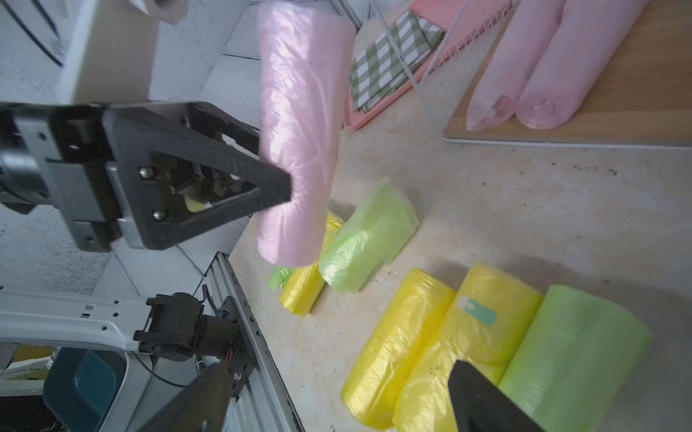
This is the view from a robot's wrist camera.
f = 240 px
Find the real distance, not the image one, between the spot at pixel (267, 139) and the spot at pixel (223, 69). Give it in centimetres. 58.0 centimeters
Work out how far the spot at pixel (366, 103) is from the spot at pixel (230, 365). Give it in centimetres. 49.3 centimeters
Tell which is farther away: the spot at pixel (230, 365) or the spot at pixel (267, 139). the spot at pixel (230, 365)
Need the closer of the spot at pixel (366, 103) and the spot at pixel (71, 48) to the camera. the spot at pixel (71, 48)
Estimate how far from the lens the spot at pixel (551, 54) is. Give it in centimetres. 20.2 centimeters
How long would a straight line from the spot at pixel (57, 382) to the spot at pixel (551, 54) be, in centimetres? 107.9 centimeters
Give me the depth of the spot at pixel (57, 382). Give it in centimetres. 59.7 centimeters
